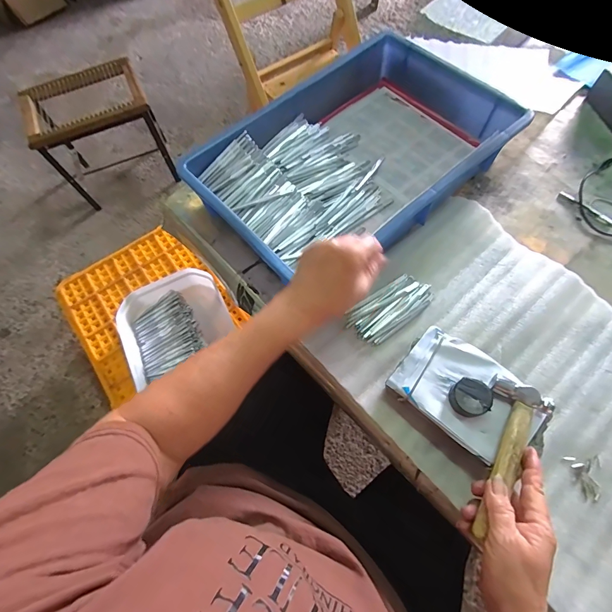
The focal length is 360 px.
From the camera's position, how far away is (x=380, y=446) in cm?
42.6

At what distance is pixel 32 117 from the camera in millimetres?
1072

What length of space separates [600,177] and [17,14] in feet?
8.550

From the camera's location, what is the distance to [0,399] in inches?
43.24

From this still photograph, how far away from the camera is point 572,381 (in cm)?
43.5

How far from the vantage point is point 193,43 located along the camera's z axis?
1.726 m

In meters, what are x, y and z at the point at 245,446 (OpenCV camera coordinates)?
(-0.099, 0.231, 0.587)

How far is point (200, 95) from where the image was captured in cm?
155.1

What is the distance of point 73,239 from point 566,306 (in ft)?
4.896

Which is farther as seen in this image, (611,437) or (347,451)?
(347,451)

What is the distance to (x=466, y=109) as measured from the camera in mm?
584

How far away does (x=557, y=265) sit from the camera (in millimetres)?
480

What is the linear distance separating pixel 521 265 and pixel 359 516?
0.425m

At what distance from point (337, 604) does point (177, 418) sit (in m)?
0.192

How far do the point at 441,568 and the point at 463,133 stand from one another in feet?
2.128

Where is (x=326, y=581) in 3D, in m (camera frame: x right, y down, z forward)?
(0.017, 0.224, 0.290)

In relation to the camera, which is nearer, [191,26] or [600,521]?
[600,521]

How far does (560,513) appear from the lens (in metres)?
0.384

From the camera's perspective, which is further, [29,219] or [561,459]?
[29,219]

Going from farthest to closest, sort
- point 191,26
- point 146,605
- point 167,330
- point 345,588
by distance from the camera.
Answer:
point 191,26 > point 167,330 > point 345,588 > point 146,605

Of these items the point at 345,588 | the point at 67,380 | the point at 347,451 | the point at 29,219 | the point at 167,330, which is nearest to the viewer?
the point at 345,588

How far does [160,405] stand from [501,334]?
40.6 centimetres

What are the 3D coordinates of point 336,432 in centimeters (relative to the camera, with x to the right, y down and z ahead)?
(8.4, 34.6, 97.7)
